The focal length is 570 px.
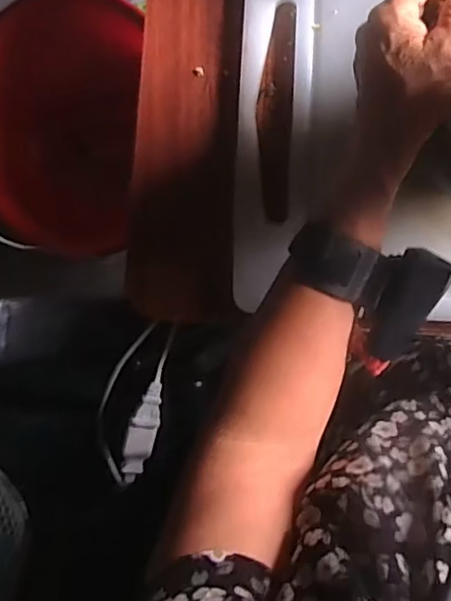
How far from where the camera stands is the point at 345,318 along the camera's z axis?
1.125 feet

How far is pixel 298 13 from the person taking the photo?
1.406ft

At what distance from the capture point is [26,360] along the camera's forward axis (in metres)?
0.70

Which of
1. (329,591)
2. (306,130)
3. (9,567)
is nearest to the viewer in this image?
(329,591)

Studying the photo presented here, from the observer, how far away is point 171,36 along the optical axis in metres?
0.46

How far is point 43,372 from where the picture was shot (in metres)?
0.72

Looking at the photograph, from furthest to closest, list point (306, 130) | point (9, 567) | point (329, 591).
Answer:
point (9, 567) → point (306, 130) → point (329, 591)

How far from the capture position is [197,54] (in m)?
0.46

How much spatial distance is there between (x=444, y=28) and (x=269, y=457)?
0.859ft

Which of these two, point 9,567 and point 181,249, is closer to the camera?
point 181,249

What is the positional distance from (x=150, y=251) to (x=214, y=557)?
242 mm

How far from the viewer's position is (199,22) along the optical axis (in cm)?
45.8

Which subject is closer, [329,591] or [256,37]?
[329,591]

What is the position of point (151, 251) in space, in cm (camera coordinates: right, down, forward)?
(-5.6, -4.2, 46.5)

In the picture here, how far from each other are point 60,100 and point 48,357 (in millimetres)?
322

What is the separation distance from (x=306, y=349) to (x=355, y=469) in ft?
0.22

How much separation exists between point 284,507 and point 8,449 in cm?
44.0

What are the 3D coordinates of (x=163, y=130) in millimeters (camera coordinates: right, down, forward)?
(-51, -144, 468)

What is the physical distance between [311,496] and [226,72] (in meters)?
0.32

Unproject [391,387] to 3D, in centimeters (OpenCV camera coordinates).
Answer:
(11.8, 5.9, 40.3)

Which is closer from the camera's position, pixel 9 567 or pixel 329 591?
pixel 329 591

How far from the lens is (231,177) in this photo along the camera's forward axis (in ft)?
1.48

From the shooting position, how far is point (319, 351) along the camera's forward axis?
337 millimetres
